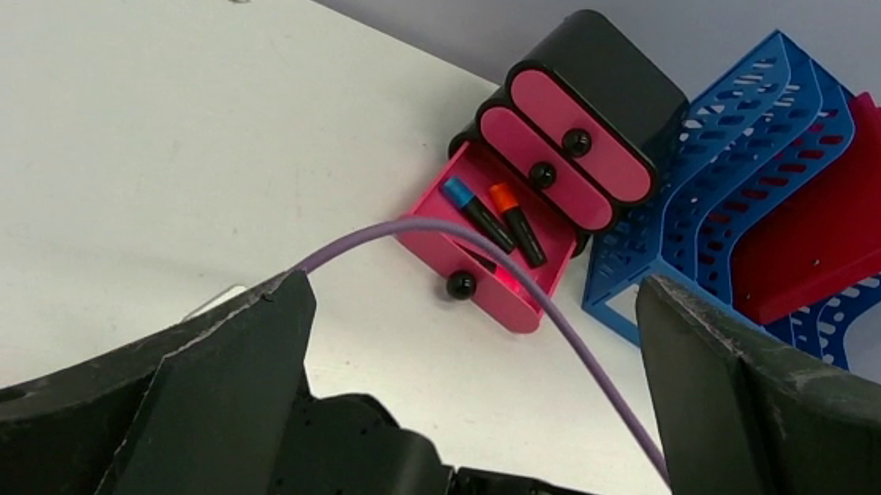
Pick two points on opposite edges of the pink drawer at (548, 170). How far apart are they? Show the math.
True size ≈ 18.2 cm
Edges: (484, 112), (607, 225)
Size in the image = √((607 − 484)² + (225 − 112)²) = 167 px
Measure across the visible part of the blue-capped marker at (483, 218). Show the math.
True size ≈ 10.5 cm
Edges: (446, 181), (513, 248)
Size in the image = √((513 − 446)² + (248 − 181)²) = 95 px
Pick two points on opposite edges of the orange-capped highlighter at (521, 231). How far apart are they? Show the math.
True size ≈ 10.3 cm
Edges: (497, 186), (539, 265)
Size in the image = √((539 − 497)² + (265 − 186)²) = 89 px
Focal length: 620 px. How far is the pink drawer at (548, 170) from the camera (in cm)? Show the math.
Depth = focal length × true size ÷ size in the image = 620 × 18.2 ÷ 167 = 67.6 cm
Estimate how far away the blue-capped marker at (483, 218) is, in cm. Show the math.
Depth = focal length × true size ÷ size in the image = 620 × 10.5 ÷ 95 = 68.5 cm
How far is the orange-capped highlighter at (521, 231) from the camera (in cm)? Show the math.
Depth = focal length × true size ÷ size in the image = 620 × 10.3 ÷ 89 = 71.8 cm
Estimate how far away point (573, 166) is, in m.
0.655
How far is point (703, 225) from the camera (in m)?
0.764
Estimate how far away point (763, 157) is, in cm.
67.3
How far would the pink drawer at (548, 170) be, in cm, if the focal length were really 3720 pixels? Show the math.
Depth = focal length × true size ÷ size in the image = 3720 × 18.2 ÷ 167 = 405.4 cm
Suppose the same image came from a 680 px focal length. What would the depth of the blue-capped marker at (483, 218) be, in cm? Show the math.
Depth = focal length × true size ÷ size in the image = 680 × 10.5 ÷ 95 = 75.2 cm
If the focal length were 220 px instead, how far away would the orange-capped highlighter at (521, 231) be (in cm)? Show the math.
Depth = focal length × true size ÷ size in the image = 220 × 10.3 ÷ 89 = 25.5 cm
